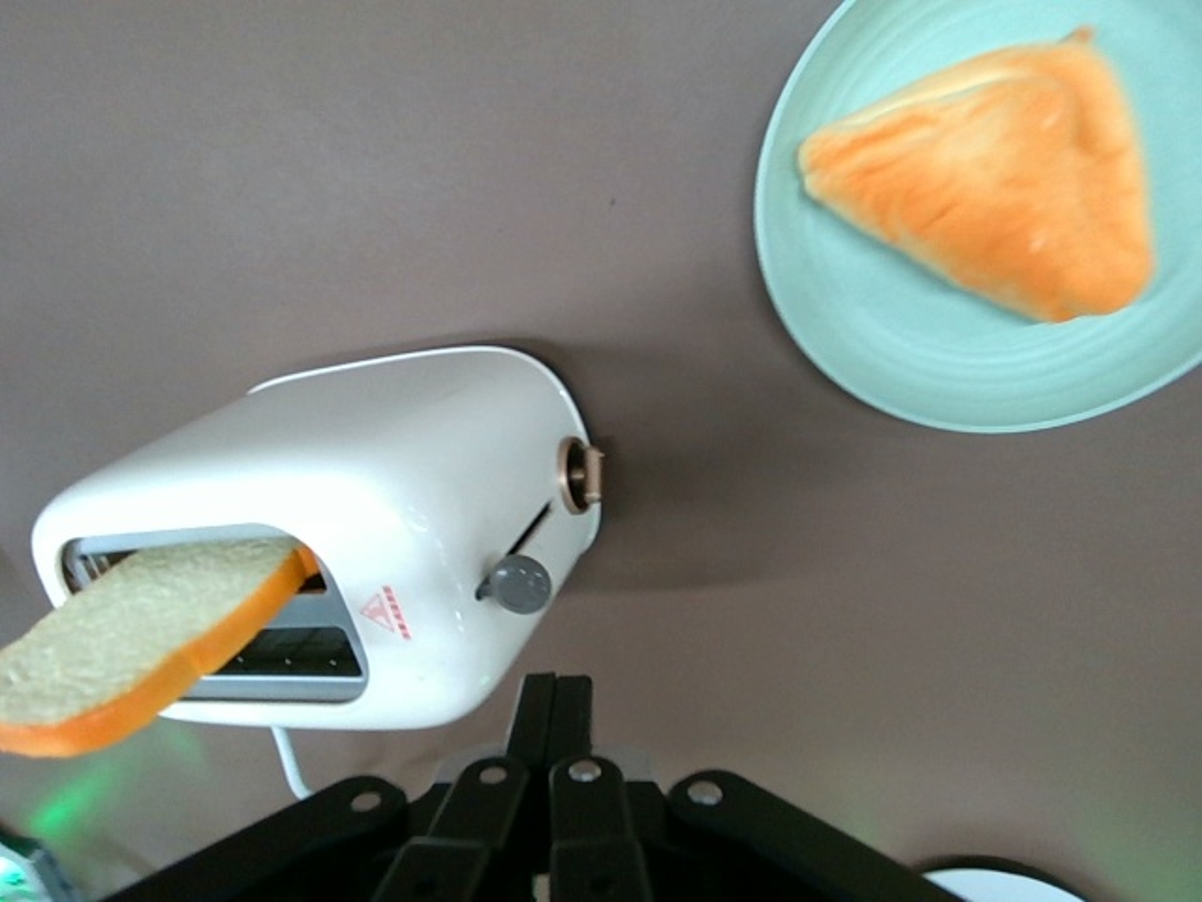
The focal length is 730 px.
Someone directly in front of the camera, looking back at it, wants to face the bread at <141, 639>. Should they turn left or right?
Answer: Right.
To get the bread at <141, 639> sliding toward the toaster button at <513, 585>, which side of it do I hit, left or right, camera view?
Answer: Left.
